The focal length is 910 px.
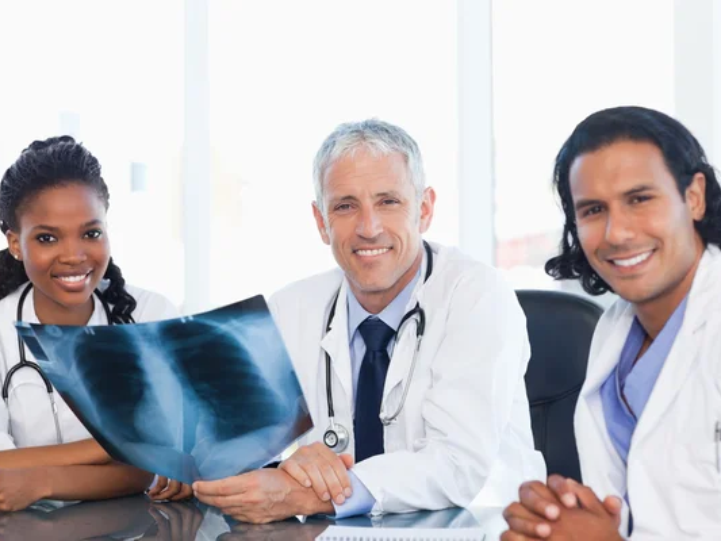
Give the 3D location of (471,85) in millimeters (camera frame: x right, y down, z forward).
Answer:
(430, -715, 3528)

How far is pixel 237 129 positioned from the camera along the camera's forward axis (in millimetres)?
4050

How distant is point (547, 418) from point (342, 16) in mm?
2464

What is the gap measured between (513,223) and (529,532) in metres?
2.44

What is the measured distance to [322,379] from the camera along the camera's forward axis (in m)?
1.93

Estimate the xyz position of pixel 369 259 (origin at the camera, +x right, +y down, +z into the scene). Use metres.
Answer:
(0.02, -0.02, 1.86)

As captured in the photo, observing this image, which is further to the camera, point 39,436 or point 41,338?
point 39,436

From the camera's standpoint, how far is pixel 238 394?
1.40 m

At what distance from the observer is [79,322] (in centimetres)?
208

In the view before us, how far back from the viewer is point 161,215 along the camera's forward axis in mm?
4150

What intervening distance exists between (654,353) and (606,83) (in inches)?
84.3

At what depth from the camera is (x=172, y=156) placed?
4106mm

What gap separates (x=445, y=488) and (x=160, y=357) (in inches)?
21.2

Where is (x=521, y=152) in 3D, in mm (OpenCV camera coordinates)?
(624, -459, 3526)

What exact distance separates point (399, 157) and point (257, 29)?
242 centimetres

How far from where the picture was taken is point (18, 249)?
2.03 meters

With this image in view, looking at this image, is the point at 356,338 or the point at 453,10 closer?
the point at 356,338

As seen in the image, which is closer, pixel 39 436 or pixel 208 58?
pixel 39 436

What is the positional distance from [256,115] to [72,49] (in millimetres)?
917

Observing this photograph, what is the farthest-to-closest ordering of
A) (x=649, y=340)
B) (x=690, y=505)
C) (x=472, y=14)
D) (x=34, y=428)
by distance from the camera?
(x=472, y=14), (x=34, y=428), (x=649, y=340), (x=690, y=505)

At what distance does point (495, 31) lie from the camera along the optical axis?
355 centimetres

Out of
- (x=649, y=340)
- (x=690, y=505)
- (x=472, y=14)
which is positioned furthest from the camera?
(x=472, y=14)

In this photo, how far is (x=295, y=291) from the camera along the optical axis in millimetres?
2116
